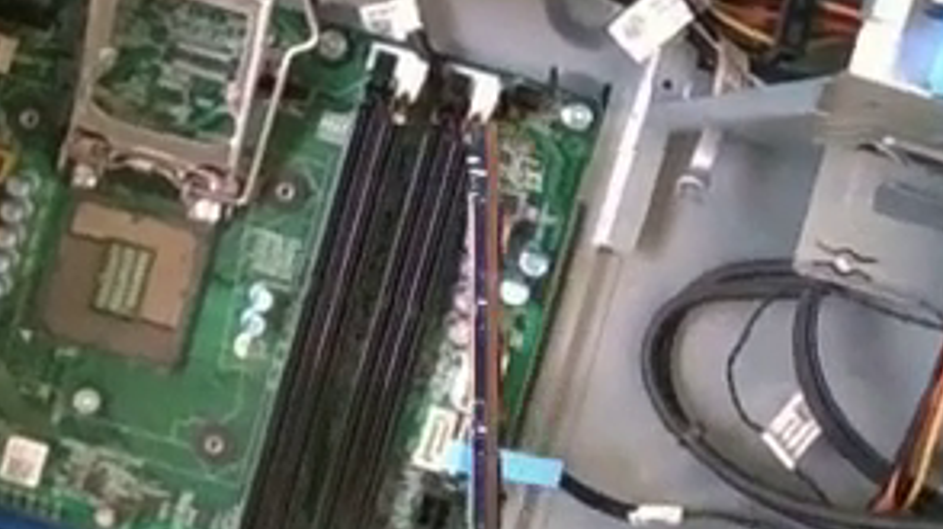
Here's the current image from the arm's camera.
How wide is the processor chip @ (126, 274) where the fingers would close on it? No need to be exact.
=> 4 centimetres.
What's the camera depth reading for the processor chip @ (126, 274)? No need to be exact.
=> 36 centimetres.
